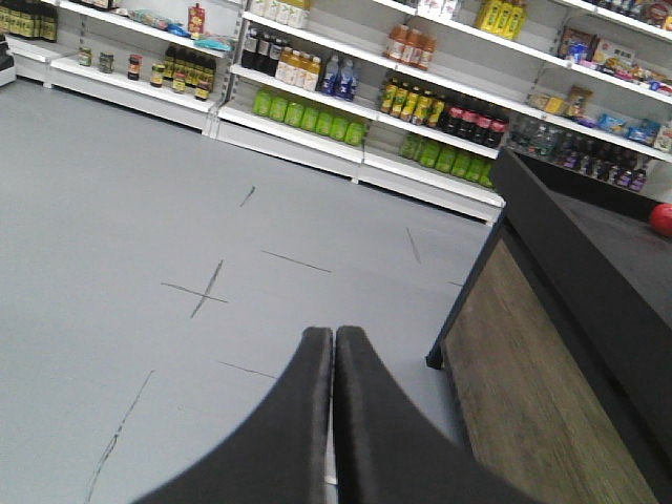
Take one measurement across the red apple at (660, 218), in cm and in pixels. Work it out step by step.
Real size ≈ 8.4 cm
Edge pixels: (660, 204), (660, 233)
Size in pixels = 233 - 204 = 29 px
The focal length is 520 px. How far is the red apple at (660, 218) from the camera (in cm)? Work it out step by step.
Distance = focal length * real size / size in pixels = 520 * 8.4 / 29 = 150.6 cm
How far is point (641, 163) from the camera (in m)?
3.38
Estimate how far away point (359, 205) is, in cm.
293.9
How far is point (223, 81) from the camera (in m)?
3.44
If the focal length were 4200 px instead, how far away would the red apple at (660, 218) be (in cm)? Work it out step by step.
Distance = focal length * real size / size in pixels = 4200 * 8.4 / 29 = 1216.6 cm
